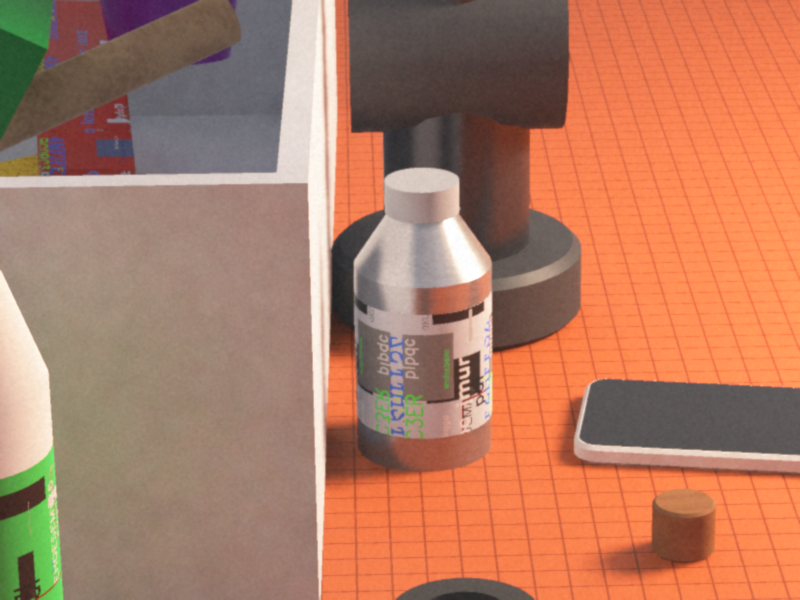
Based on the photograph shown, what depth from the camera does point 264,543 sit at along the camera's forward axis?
3.378 feet

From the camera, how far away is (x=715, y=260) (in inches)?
54.19

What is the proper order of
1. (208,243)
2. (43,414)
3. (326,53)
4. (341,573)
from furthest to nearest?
(326,53)
(341,573)
(208,243)
(43,414)

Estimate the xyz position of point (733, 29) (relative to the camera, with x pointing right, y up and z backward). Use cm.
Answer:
(20.4, 16.5, -174.0)

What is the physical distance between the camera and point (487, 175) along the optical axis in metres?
1.265

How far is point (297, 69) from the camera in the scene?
110.1 centimetres

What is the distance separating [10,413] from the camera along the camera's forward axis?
884 millimetres

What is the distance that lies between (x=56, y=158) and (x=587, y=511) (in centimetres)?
35.2

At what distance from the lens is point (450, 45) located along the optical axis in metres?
1.230

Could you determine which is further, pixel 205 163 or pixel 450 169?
pixel 205 163

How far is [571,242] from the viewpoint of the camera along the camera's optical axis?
4.274 ft

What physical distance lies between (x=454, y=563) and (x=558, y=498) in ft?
0.229

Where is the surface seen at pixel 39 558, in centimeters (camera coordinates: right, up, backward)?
(-11.5, -8.3, -91.0)

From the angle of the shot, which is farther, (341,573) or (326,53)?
(326,53)

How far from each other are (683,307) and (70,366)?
40.3cm

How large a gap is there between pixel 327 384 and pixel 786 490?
21.4 centimetres

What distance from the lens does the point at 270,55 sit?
157.4 cm
